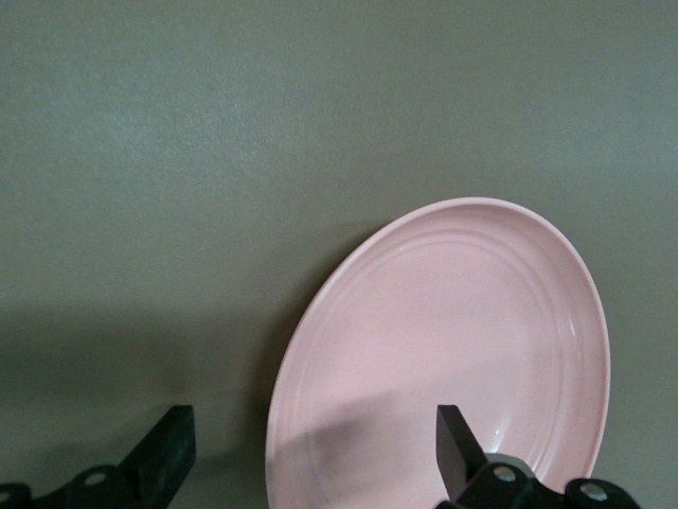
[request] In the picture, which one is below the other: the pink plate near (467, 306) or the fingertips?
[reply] In the picture, the fingertips are below the pink plate near (467, 306).
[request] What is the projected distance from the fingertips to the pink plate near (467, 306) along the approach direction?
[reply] Approx. 5.2 centimeters.
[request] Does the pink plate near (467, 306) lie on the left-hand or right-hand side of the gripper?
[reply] Right, no doubt.
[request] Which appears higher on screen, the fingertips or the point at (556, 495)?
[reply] The fingertips are higher in the photo.
